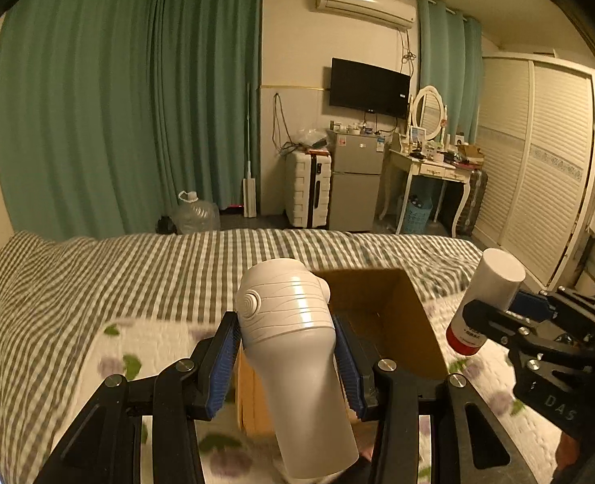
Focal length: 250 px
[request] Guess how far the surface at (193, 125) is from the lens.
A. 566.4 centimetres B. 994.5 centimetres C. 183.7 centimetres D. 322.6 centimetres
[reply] C
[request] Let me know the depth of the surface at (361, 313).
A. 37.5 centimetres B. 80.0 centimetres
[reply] A
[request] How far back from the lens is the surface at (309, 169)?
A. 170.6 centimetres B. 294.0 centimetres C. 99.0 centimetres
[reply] A
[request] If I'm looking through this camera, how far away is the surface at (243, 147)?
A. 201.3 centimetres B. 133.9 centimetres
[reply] A
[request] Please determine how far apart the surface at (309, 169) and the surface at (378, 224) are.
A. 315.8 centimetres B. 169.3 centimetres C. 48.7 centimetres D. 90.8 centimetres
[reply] D
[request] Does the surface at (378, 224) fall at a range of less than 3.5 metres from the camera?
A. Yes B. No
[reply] A
